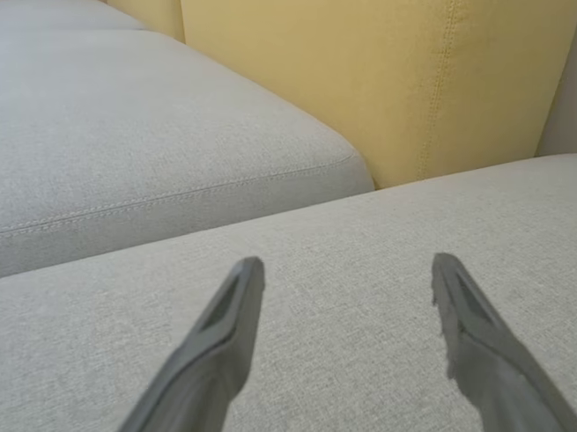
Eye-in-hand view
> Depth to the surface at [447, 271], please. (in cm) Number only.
9
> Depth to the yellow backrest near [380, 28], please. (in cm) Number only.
61
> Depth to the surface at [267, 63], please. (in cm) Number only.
95
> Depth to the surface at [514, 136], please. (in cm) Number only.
66
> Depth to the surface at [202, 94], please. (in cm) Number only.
72
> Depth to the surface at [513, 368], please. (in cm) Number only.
7
